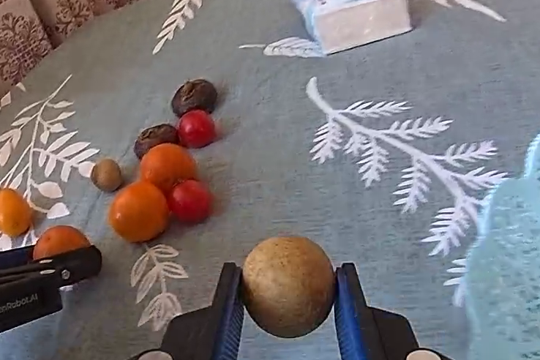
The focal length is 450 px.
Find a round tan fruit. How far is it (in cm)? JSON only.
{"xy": [289, 286], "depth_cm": 11.1}
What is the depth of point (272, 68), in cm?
41.0
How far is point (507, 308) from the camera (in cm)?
15.3
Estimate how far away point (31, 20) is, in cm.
65.8
